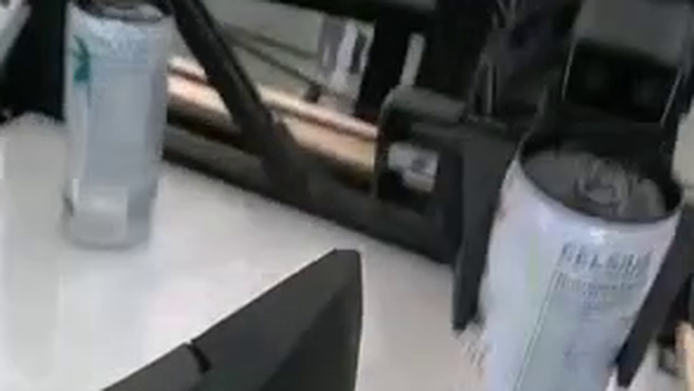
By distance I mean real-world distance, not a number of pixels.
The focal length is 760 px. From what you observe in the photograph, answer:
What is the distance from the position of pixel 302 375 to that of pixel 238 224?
1.613ft

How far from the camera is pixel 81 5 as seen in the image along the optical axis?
1.460 feet

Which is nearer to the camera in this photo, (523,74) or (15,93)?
(523,74)

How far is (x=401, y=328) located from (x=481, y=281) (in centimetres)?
24.8

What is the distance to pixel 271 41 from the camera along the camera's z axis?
9.110ft

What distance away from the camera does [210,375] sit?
0.070 m

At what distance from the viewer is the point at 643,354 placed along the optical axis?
0.841 feet

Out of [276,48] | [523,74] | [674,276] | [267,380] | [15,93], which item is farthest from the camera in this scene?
[276,48]

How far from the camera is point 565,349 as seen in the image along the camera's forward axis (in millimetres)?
241

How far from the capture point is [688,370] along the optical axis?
1.506 ft

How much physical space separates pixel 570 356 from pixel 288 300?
17.8cm

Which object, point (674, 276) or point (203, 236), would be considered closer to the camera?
point (674, 276)

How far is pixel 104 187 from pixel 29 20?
0.600 ft

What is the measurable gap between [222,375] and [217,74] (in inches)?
20.03

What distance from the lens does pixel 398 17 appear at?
0.932 metres

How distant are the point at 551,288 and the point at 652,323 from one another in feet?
0.179

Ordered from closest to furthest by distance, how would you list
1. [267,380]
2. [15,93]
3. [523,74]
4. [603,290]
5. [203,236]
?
[267,380]
[603,290]
[523,74]
[203,236]
[15,93]

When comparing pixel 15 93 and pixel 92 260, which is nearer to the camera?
pixel 92 260

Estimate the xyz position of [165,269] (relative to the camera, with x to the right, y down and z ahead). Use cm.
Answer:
(-11.4, 4.7, 51.2)

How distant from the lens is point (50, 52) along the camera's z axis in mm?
609

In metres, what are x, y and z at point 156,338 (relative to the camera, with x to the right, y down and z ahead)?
(-0.107, 0.081, 0.461)

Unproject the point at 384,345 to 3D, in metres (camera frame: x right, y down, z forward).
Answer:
(0.026, 0.095, 0.492)

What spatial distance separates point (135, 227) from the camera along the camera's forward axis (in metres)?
0.514
